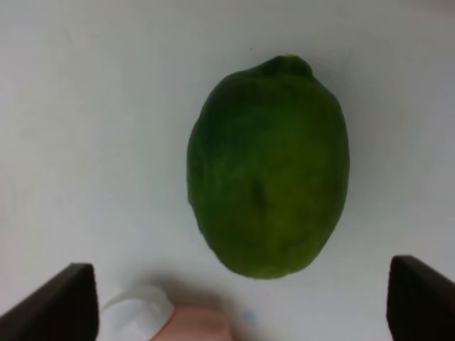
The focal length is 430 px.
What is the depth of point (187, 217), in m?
0.224
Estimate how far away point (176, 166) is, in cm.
22.0
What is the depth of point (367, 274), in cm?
22.9
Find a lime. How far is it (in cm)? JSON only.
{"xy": [270, 166], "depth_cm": 16.0}
